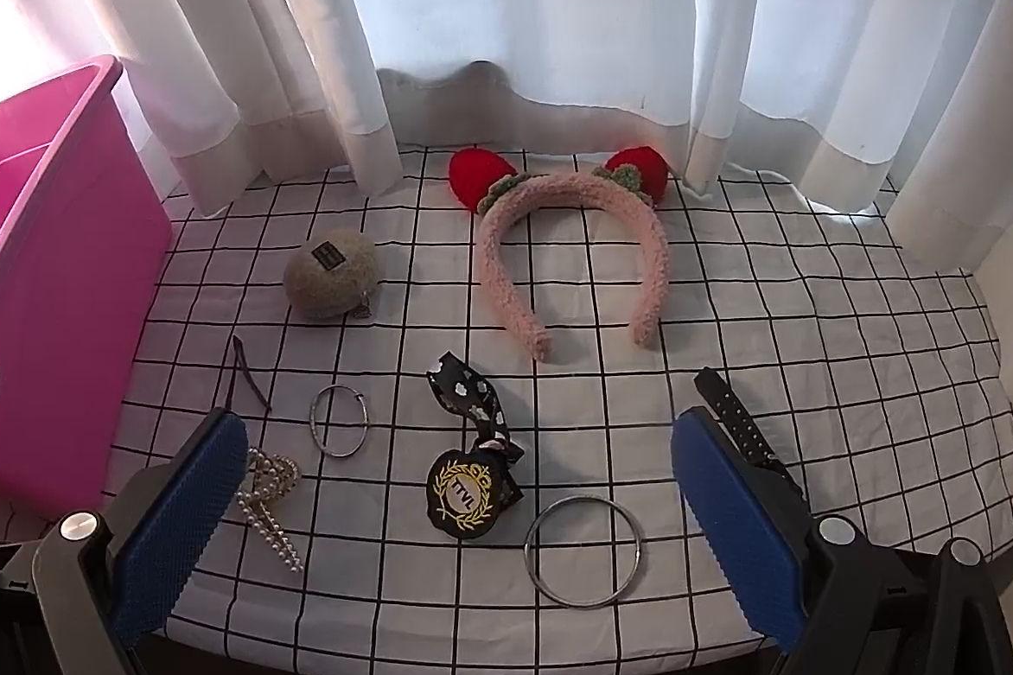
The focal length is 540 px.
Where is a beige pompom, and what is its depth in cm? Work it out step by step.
Location: (330, 275)
Edge pixels: (283, 284), (380, 268)
Apparent span = sqrt((380 - 283)**2 + (284 - 268)**2) = 98 px
Real span ~ 7.2 cm
Depth = focal length * real span / apparent span = 540 * 7.2 / 98 = 39.7 cm
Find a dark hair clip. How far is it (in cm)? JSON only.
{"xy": [251, 372], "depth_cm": 37.0}
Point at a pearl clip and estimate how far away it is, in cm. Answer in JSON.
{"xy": [268, 491], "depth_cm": 31.2}
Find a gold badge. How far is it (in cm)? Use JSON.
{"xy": [471, 459], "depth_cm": 29.3}
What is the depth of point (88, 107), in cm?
29.1
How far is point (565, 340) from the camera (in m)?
0.369
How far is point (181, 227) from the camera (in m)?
0.465
